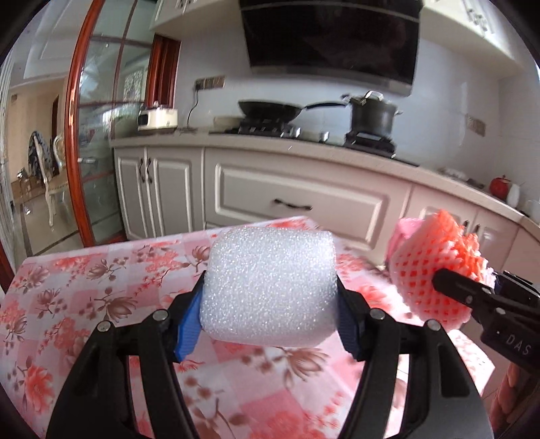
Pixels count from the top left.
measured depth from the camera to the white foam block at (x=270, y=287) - 9.9 cm
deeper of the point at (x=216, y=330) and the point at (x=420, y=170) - the point at (x=420, y=170)
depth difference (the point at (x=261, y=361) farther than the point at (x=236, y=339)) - 11.1 cm
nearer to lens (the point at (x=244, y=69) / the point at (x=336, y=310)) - the point at (x=336, y=310)
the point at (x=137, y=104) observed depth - 118.5 cm
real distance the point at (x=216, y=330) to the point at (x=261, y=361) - 15.9 cm
